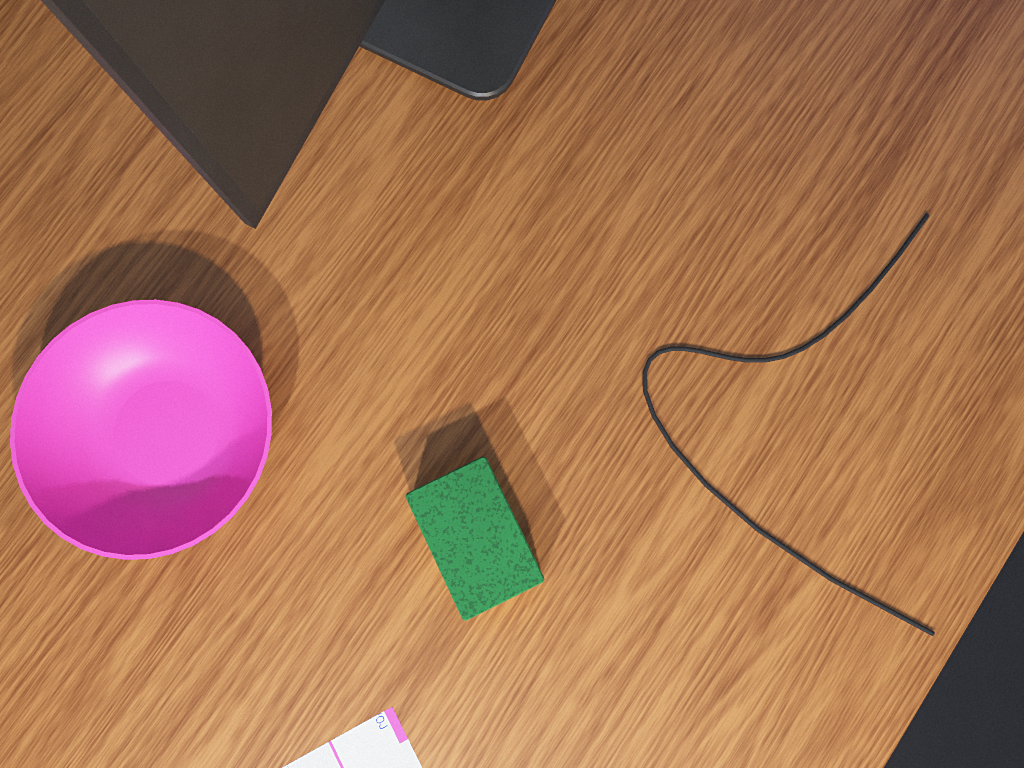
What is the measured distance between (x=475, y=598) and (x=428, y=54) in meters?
0.401

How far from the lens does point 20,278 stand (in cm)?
63.0

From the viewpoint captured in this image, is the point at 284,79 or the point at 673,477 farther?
the point at 673,477

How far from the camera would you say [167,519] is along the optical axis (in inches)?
23.18

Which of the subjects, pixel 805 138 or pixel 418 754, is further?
pixel 805 138

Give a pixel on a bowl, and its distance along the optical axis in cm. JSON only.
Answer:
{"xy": [141, 429], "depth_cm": 61.0}

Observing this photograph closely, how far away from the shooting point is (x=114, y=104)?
65.0 cm

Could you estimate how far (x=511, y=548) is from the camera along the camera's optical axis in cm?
56.5

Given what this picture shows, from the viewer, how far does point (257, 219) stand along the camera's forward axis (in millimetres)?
539

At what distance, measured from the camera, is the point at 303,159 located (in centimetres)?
64.4

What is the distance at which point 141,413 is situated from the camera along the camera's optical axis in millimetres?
611

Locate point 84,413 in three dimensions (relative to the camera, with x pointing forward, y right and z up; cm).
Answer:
(60.4, -30.2, -2.1)

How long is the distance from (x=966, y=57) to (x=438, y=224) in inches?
16.81

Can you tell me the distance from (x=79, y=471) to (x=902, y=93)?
2.184 feet

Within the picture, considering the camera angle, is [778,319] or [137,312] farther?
[778,319]

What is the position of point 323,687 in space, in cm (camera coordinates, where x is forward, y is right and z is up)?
(58.8, -13.0, -20.9)

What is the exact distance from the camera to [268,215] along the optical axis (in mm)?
638

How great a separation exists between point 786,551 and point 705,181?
277 mm
